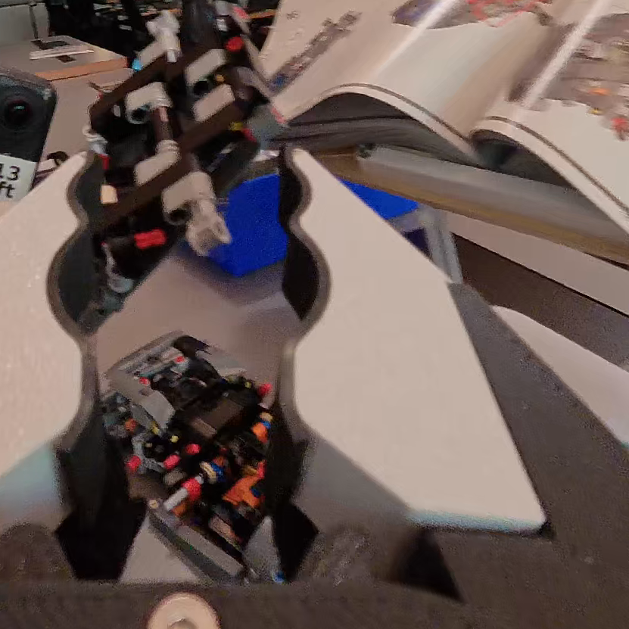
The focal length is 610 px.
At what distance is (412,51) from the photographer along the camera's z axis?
0.31 m

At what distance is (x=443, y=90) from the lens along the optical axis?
1.023 feet

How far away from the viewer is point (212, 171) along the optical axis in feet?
0.56

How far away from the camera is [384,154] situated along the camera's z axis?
14.39 inches

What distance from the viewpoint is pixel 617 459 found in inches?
3.14

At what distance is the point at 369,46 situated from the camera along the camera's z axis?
1.101 feet

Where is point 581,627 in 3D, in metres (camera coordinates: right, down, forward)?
(0.022, 0.026, 0.065)

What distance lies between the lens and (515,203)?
1.058 feet

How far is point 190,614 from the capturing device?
0.06 m

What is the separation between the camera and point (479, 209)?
348 mm
